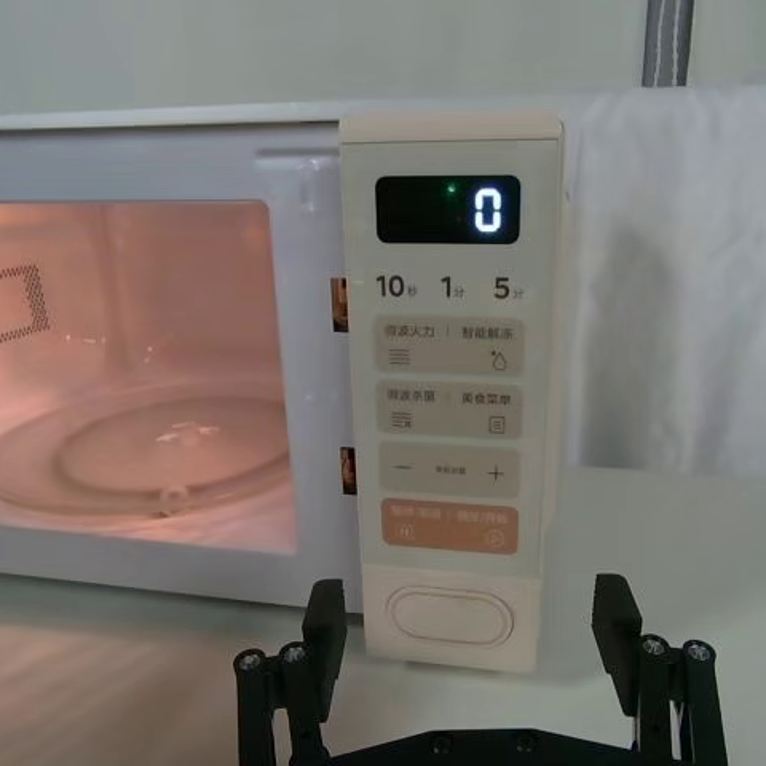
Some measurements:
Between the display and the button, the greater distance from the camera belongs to the button.
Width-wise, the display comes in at 23 millimetres.
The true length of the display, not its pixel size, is 52 millimetres.
